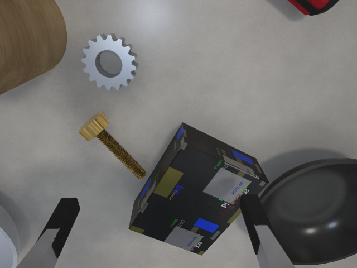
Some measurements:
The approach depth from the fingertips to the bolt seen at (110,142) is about 38 mm.
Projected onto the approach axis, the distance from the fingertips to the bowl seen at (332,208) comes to 45 mm.
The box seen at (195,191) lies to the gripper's right.
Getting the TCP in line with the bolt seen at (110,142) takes 33 mm to the left and 14 mm up.
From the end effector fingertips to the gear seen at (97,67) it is 84 mm.
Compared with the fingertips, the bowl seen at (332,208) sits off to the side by 136 mm to the right.
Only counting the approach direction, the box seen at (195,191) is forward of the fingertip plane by 21 mm.
